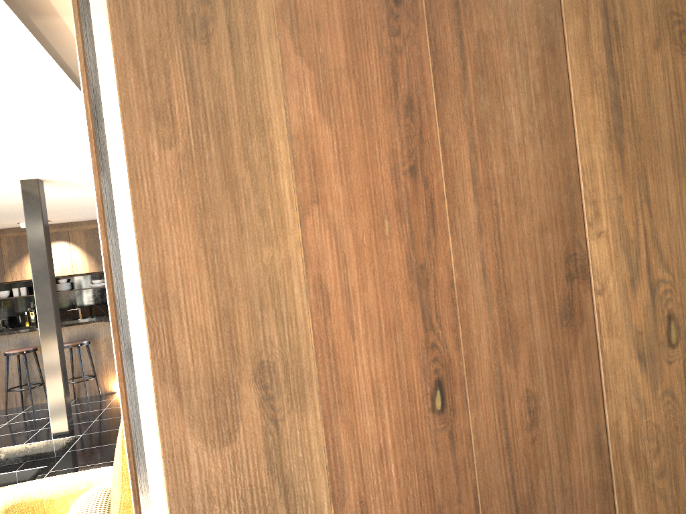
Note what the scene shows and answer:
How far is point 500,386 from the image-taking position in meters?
1.21

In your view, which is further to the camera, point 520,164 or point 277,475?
point 520,164

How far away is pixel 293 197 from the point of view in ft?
3.73

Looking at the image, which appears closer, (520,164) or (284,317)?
(284,317)

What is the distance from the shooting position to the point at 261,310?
3.69 feet

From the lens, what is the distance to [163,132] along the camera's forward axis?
109cm

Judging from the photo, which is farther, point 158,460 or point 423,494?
point 423,494

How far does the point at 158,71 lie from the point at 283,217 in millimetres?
350

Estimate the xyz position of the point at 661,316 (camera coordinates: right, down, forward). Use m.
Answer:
(0.69, 0.11, 1.28)

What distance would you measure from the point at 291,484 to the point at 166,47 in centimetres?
85

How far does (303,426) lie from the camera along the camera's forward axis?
1.14 meters

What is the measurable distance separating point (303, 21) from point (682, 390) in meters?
1.11

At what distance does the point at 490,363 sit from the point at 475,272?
190 mm

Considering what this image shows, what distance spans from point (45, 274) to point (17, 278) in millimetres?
5229

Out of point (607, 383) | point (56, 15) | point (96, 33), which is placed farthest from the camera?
point (56, 15)

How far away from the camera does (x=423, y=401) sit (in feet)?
3.89

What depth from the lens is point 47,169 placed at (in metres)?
5.78

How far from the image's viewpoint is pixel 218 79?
111 centimetres

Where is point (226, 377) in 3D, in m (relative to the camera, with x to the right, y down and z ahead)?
(-0.22, 0.21, 1.11)

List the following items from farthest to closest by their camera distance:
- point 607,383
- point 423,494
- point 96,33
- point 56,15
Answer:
point 56,15, point 607,383, point 423,494, point 96,33

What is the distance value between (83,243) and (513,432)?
10.9 m

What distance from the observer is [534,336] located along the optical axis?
1230mm

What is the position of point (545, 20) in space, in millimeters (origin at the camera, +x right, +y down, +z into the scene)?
(422, -510, 1236)
